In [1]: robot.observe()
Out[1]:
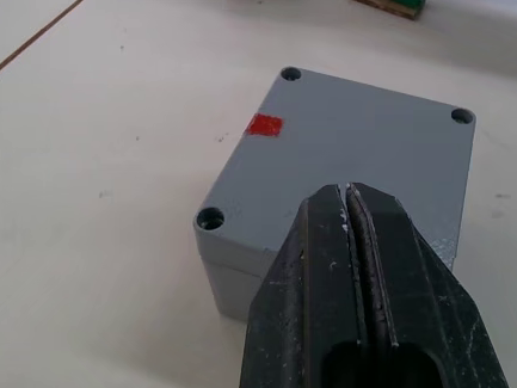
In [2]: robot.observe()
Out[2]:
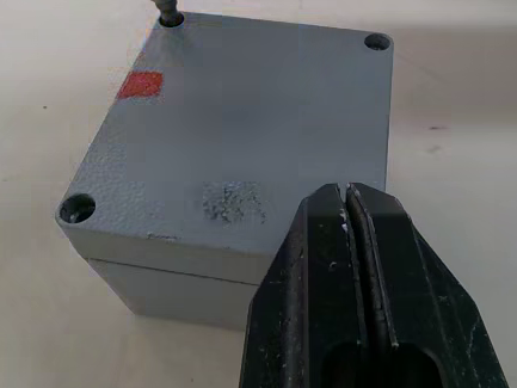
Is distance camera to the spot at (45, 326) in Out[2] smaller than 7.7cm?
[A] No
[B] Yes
A
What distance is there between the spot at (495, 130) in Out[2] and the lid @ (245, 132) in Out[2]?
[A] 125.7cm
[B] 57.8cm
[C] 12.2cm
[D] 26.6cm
C
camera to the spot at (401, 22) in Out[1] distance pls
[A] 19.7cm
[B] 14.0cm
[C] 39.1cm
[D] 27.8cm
D
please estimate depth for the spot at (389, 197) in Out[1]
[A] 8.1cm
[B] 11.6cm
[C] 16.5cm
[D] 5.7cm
A
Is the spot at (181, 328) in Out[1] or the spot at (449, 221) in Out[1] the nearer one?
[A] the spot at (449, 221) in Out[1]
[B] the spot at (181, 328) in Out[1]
A
